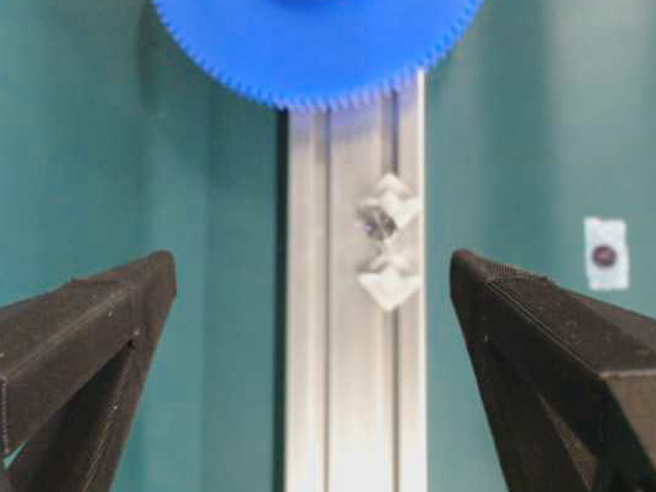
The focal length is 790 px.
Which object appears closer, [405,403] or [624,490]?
[624,490]

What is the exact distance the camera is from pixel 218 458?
39.4cm

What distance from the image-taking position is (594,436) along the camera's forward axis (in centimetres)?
9.4

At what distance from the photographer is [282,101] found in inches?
14.26

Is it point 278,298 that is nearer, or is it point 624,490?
point 624,490

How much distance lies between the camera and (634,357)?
99 mm

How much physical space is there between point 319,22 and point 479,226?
0.418ft

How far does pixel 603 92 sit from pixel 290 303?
190mm

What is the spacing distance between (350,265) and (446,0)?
131 mm

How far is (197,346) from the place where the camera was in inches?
15.84

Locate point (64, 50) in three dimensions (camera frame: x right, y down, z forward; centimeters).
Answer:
(-14.6, -10.9, 43.6)

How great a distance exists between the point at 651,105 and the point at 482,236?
0.107 meters

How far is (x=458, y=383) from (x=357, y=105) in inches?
5.74

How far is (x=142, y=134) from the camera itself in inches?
16.66

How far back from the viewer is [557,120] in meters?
0.396

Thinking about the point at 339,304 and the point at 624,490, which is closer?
the point at 624,490

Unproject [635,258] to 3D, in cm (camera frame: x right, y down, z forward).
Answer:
(15.0, 0.6, 38.3)

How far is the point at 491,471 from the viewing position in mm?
382

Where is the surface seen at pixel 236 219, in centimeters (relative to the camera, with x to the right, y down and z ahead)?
(-4.8, -1.4, 40.9)

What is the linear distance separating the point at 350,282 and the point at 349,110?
0.279ft

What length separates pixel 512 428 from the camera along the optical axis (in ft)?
0.431
